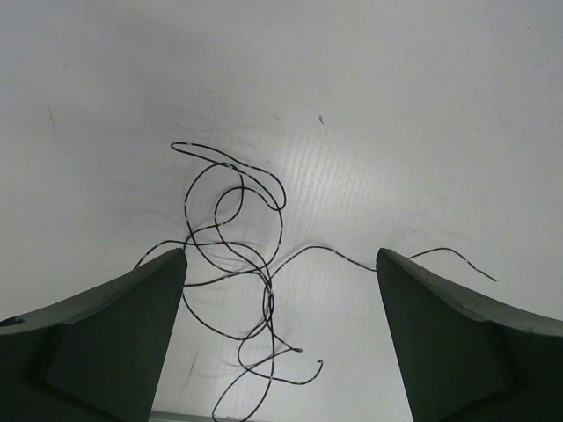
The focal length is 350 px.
**Question:** How far does the surface at (58, 196) lie from the point of view of this shot? In centimeters, please.
**Answer:** 24.1

**Question:** What is the true 3D distance from the surface at (58, 196) to the surface at (131, 367)? In centimeters, please.
**Answer:** 19.2

**Question:** Is the surface at (177, 182) at less than 40 cm from the camera? Answer yes or no.
**Answer:** Yes.

**Question:** How far is the surface at (131, 367) from me, looking through this camera? In centimeters, please.
**Answer:** 9.9

**Question:** Find the distance between the surface at (442, 260) and the camera. In centimeters, please.
**Answer:** 31.0

**Question:** Looking at this photo, would you say the surface at (378, 366) is nearer to the camera than the surface at (75, 374)? Answer yes or no.
**Answer:** No.

